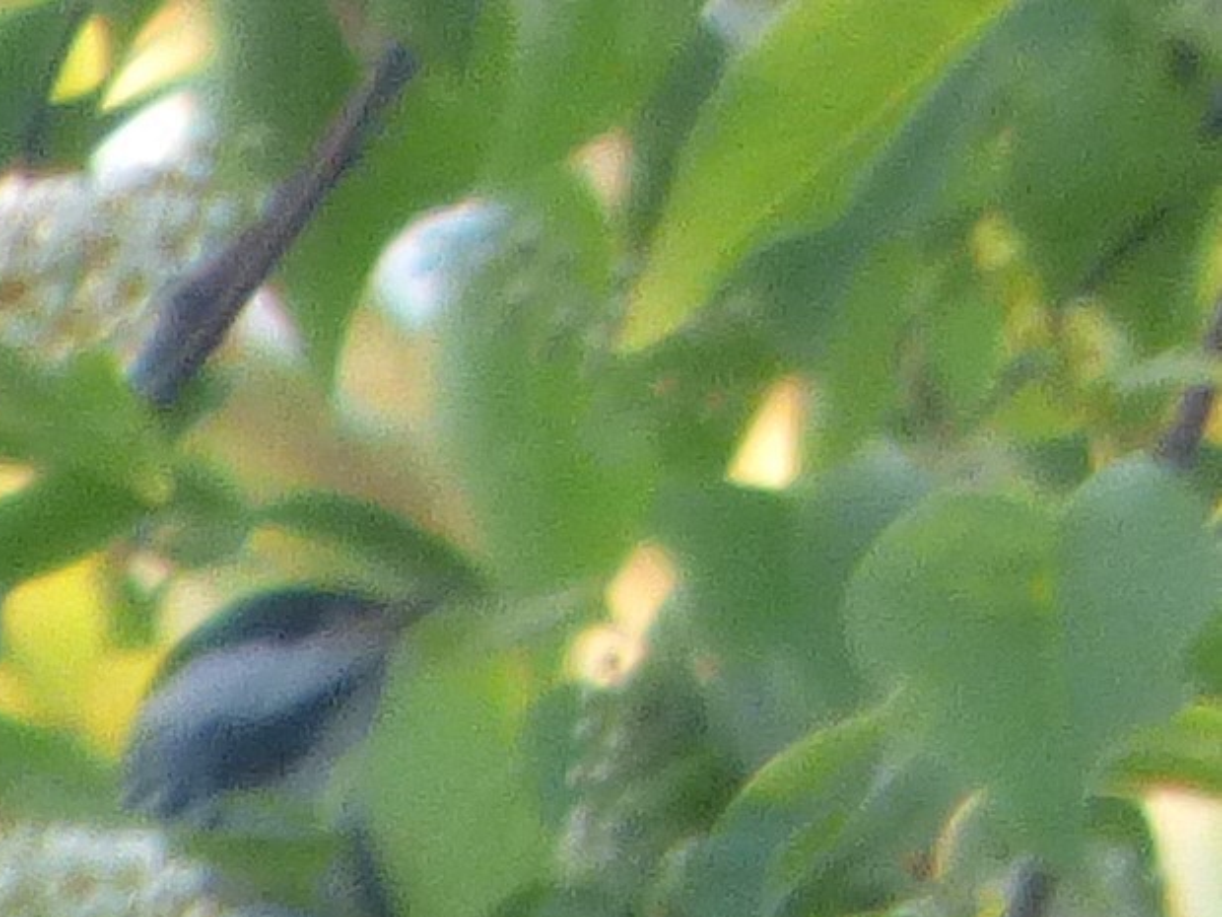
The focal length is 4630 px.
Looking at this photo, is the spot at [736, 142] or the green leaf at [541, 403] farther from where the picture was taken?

The green leaf at [541, 403], by depth.

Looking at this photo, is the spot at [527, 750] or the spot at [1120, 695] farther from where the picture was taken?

The spot at [527, 750], by depth.

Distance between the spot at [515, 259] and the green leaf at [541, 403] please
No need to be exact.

Looks like 21 mm.

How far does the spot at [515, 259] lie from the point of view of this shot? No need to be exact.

Looks like 559 mm.

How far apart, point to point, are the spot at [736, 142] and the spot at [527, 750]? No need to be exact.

I get 118 mm.

